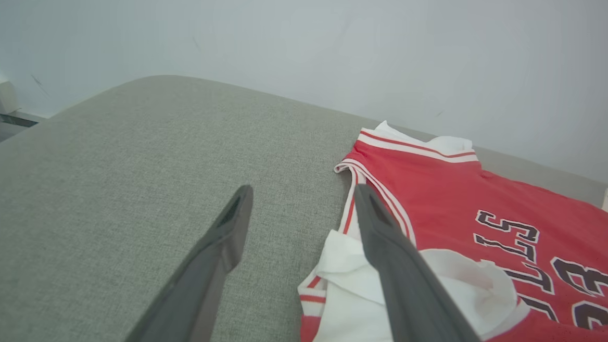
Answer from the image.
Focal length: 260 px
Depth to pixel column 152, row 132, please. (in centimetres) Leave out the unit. 27.8
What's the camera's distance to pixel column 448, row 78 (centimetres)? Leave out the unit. 57.3
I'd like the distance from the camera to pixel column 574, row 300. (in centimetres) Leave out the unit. 19.9
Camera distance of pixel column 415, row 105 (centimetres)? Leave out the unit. 61.1
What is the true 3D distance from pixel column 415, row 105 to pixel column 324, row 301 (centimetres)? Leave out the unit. 57.1
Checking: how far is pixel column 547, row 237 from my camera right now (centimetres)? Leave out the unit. 25.9
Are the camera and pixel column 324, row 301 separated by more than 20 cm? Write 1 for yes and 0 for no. 0
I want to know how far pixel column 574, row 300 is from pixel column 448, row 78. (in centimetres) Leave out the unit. 50.0
